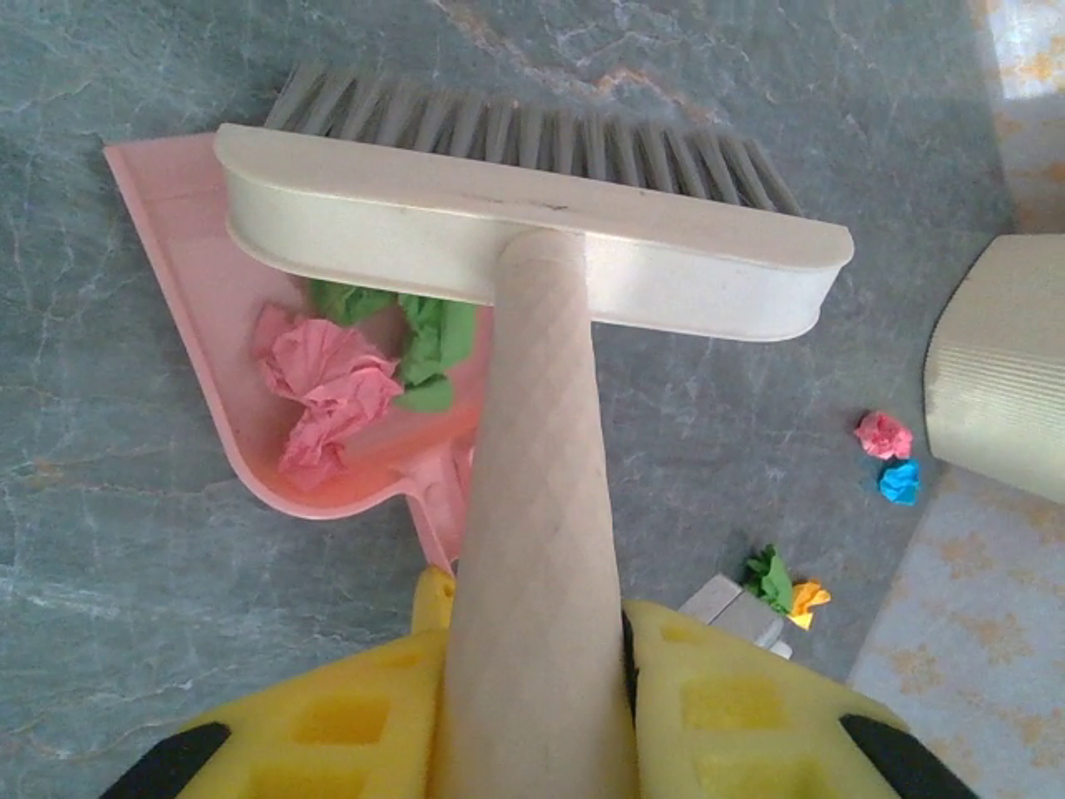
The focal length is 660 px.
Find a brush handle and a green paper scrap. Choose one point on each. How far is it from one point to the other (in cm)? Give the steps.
Brush handle: at (538, 723), depth ≈ 6.8 cm
Green paper scrap: at (771, 583), depth ≈ 47.7 cm
Offset in the image plane ≈ 20.5 cm
Depth offset = 47.7 − 6.8 = 40.9 cm
Straight-line distance = √(offset in the image plane² + depth offset²) = √(20.5² + 40.9²) = 45.7 cm
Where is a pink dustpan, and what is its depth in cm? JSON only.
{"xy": [217, 287], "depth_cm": 21.2}
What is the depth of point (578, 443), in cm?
9.9
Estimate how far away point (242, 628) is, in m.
0.25
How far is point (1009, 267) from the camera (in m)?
0.60
